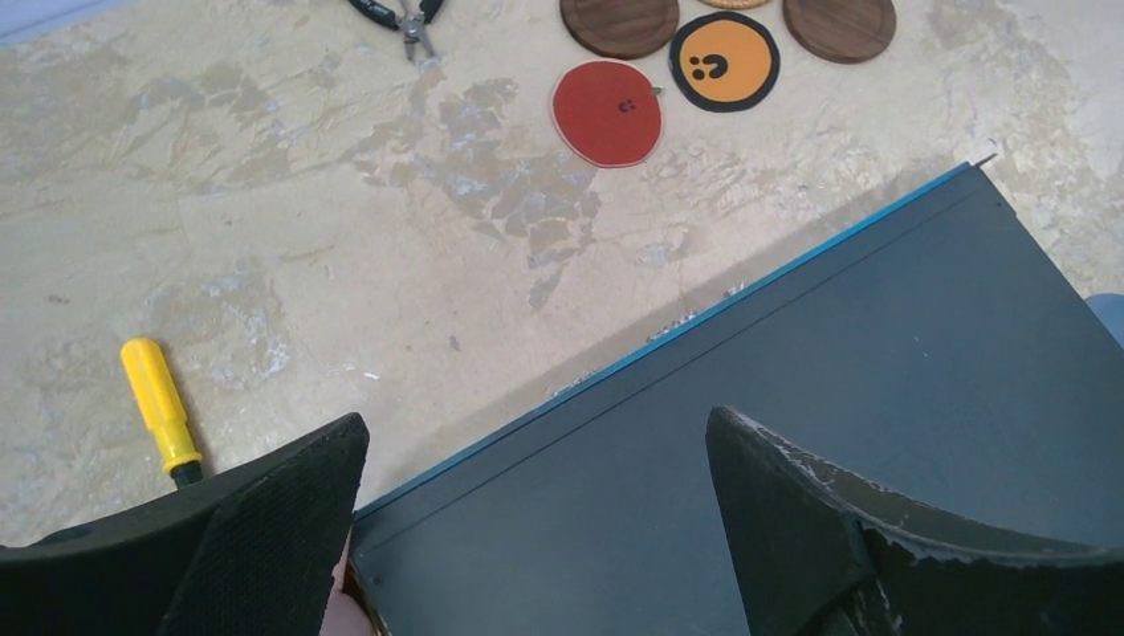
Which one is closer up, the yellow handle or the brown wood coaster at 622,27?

The yellow handle.

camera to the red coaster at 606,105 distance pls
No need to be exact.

Roughly 0.41 m.

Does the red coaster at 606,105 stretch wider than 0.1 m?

No.

